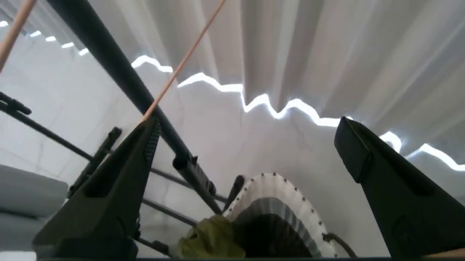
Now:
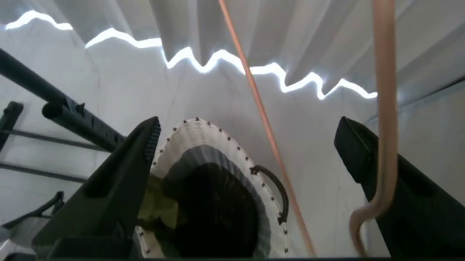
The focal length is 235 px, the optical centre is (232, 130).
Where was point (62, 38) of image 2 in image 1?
[161, 79]
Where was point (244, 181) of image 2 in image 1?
[308, 242]
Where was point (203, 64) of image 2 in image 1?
[278, 111]
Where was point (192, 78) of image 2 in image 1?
[265, 123]
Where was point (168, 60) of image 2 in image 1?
[246, 104]
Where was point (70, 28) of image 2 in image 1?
[170, 71]
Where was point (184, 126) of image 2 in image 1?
[261, 179]
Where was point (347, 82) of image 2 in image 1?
[431, 148]
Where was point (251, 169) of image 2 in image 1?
[324, 235]
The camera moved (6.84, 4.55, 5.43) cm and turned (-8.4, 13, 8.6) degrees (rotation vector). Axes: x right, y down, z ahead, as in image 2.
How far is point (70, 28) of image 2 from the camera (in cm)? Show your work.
In image 1: (170, 71)
Lens distortion: small
With the camera's turn undone = (170, 71) rotated by (8.4, -13, -8.6) degrees = (91, 41)
Parallax in x = 91 − 70 = 21 px
Pixels from centre = 91 − 232 = -141 px
Depth = (focal length × move right − pixels from centre × move ahead) ÷ parallax = (235 × 6.84 − (-141) × 5.43) ÷ 21 = (1607.4 − (-765.63)) ÷ 21 = 2373.03 ÷ 21 = 113.0 cm
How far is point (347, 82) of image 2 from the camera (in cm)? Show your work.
In image 1: (431, 148)
Lens distortion: small
With the camera's turn undone = (431, 148) rotated by (8.4, -13, -8.6) degrees = (352, 91)
Parallax in y = 91 − 82 = 9 px, too small to triangulate
Depth by eye ≈ 115.6 cm
